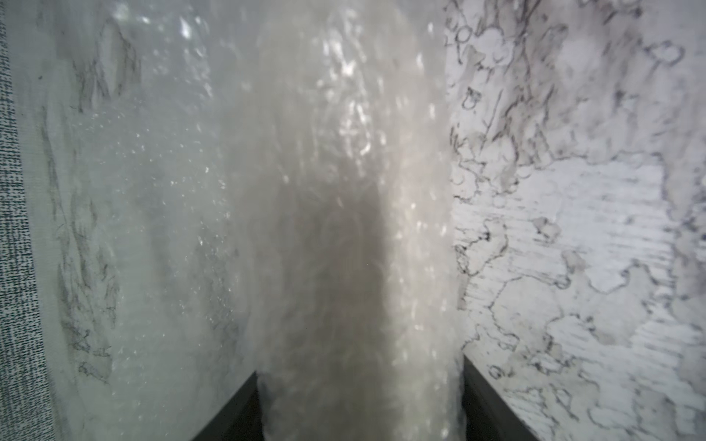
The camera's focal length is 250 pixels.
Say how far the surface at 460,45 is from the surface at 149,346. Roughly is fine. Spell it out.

Twenty-five centimetres

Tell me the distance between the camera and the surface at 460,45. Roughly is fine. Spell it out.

Nine centimetres

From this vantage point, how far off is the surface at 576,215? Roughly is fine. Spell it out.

Eight centimetres

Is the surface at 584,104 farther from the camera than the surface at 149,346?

No

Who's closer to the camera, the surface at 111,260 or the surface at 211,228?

The surface at 211,228

